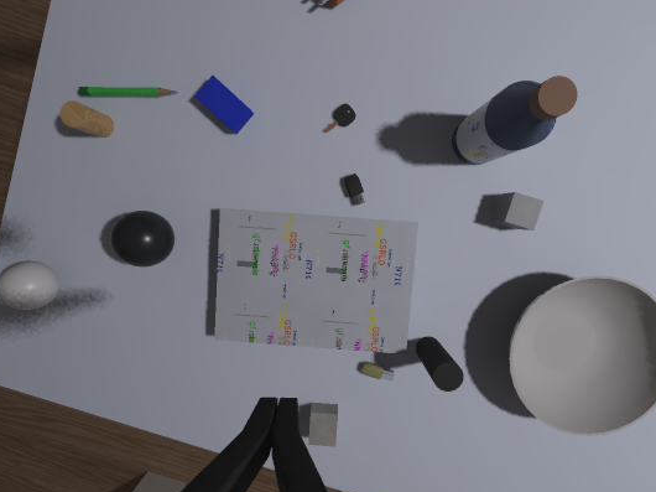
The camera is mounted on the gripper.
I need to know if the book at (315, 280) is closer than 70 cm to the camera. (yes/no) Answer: yes
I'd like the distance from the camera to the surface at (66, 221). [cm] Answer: 43.7
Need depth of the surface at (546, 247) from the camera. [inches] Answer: 16.8
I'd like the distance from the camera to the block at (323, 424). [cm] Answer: 42.7
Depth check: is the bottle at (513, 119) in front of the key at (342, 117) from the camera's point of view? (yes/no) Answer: yes
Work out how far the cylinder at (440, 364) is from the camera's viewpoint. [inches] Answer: 14.2
